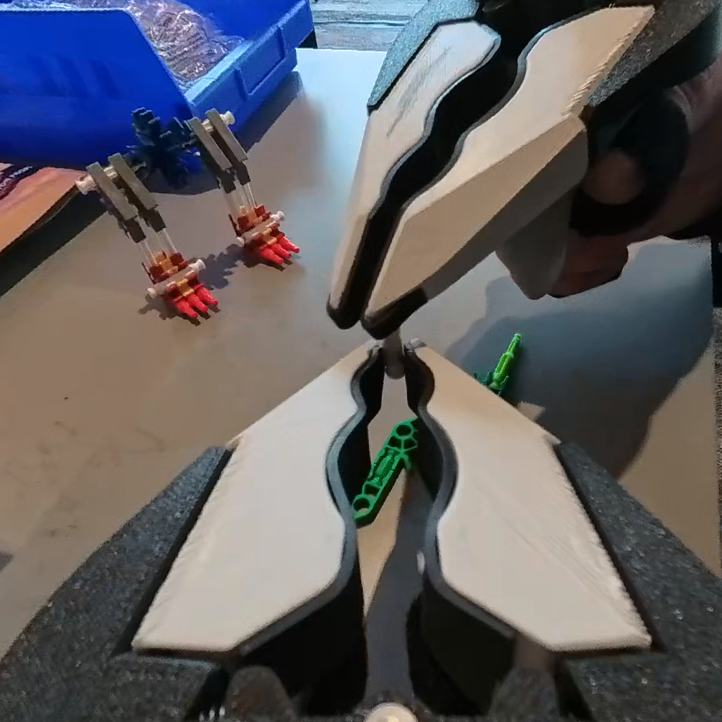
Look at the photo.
From where this photo was taken, how far away is the spot at (92, 140)? Give it in millimetres.
Its depth is about 410 mm.

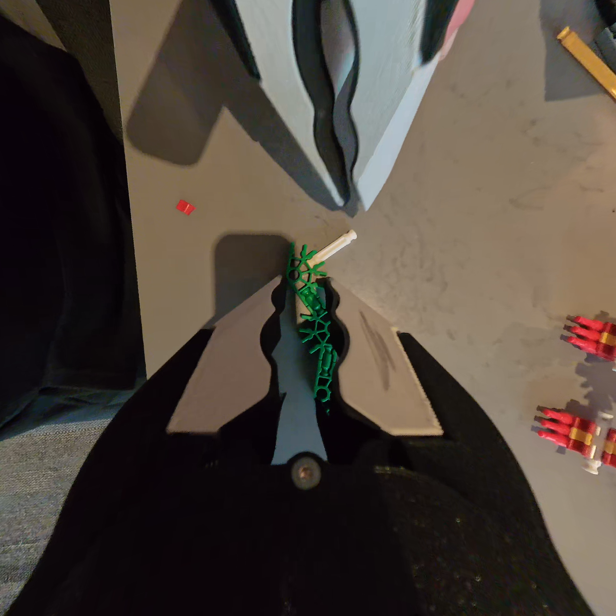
From where this photo was taken, how far away is the spot at (196, 260)? Give it in millimetres.
Its depth is about 154 mm.

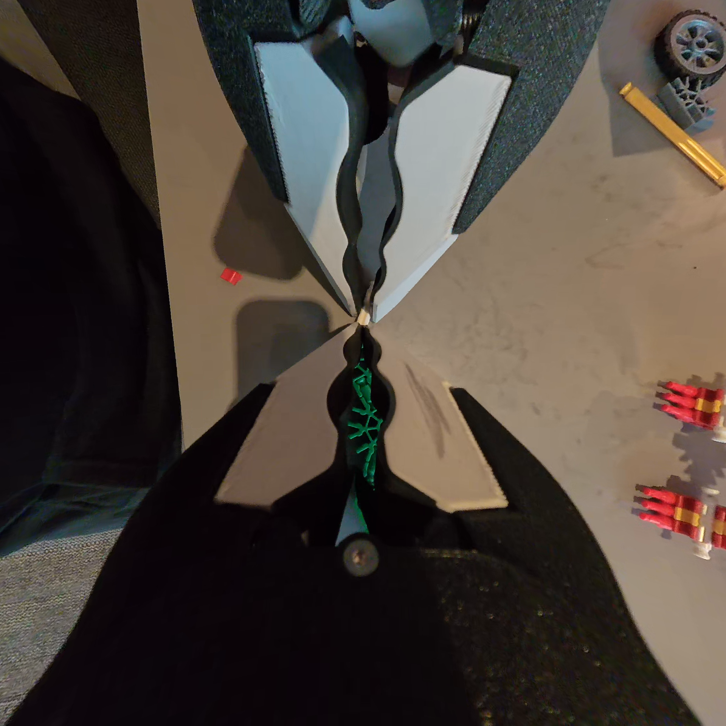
From where this photo was taken, how far away is the green lattice plastic connector at (365, 428)? Give it in millimetres.
Its depth is about 153 mm.

